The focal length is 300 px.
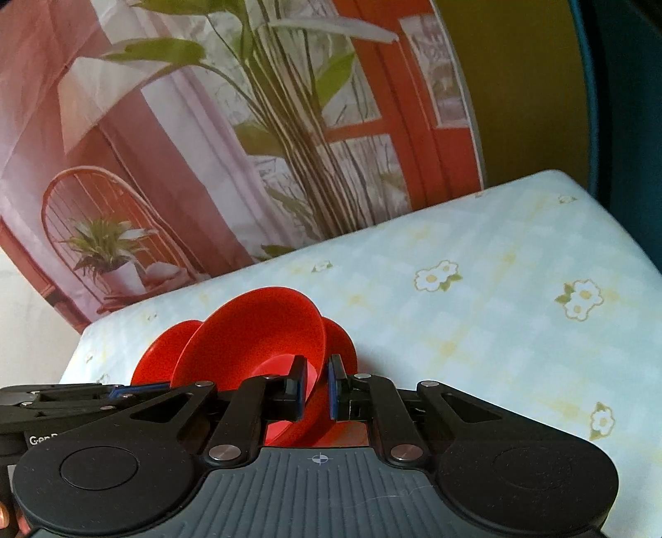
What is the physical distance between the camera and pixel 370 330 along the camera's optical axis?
0.860 feet

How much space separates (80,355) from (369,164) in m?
0.67

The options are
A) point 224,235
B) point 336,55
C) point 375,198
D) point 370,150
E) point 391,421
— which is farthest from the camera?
point 224,235

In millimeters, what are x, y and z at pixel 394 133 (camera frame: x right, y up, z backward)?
(95, 191, -337)

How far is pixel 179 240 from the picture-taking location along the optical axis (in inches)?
20.28

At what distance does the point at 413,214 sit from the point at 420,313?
173 mm

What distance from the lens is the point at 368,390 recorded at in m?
0.09

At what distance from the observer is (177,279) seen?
23.08 inches

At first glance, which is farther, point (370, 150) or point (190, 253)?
point (190, 253)

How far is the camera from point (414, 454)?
55 millimetres

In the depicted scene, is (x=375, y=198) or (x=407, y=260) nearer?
(x=407, y=260)

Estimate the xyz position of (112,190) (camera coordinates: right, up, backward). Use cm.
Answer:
(-36.1, 17.6, -44.1)

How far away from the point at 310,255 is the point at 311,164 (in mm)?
122

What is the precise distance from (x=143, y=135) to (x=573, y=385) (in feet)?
1.85

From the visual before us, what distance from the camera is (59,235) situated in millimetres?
537

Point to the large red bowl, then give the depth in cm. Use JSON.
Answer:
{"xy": [257, 331], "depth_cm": 21.6}

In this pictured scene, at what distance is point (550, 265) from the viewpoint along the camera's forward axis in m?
0.22

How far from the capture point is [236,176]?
1.360ft
